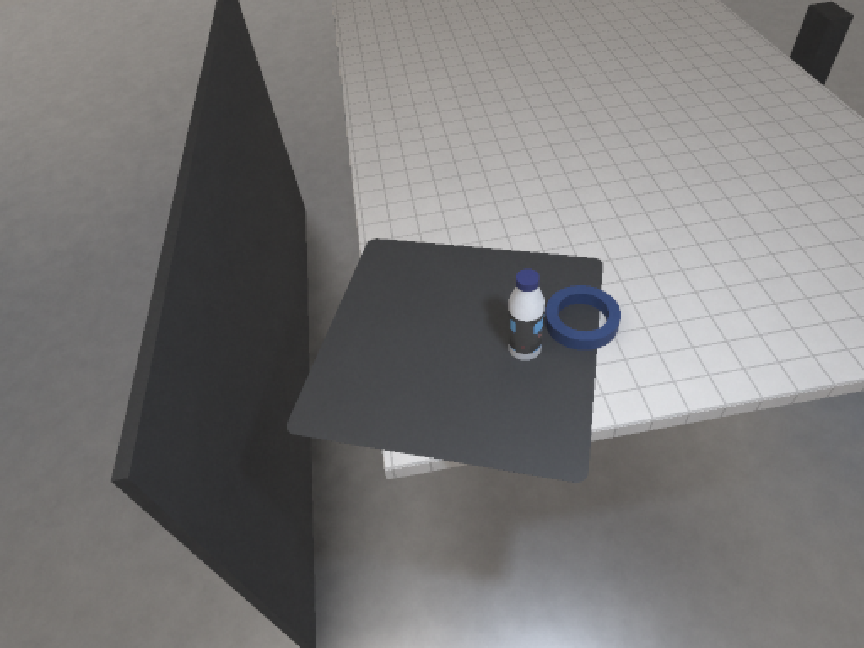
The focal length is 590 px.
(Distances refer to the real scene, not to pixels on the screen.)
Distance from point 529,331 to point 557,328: 7.4 centimetres
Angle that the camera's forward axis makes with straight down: 41 deg
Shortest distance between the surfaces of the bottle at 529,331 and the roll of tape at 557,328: 2.1 centimetres
